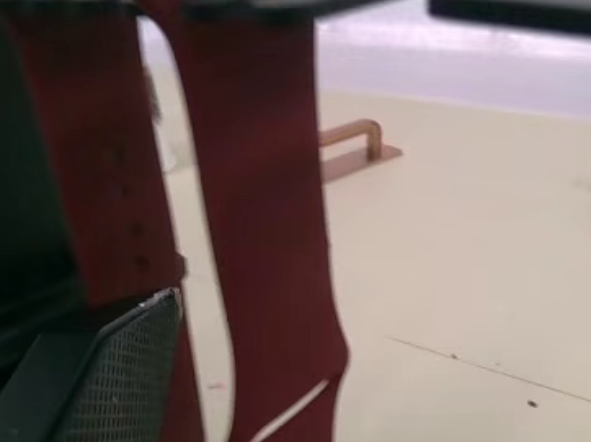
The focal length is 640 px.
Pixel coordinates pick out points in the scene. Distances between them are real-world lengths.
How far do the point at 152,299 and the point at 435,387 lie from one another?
20.4 cm

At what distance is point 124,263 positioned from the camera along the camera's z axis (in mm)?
106

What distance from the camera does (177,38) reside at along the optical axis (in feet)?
0.280

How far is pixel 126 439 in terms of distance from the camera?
0.253 ft

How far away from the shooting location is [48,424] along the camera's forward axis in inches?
2.44

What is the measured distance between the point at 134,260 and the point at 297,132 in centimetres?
3.4

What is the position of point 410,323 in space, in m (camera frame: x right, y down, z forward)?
(0.057, 0.051, 0.312)

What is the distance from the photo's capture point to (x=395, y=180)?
0.480 meters

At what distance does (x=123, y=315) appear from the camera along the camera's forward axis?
83 millimetres

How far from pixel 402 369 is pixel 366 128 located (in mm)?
264

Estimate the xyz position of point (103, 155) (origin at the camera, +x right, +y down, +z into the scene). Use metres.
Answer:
(-0.029, -0.010, 0.099)

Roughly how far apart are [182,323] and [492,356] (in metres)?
0.209

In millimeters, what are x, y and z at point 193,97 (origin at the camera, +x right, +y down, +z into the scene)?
(-14, -17, 90)

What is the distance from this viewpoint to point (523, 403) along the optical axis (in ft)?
0.838

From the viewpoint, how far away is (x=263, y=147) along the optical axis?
3.89 inches

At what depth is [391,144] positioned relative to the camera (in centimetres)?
55.3

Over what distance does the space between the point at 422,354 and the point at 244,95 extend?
22.0 cm
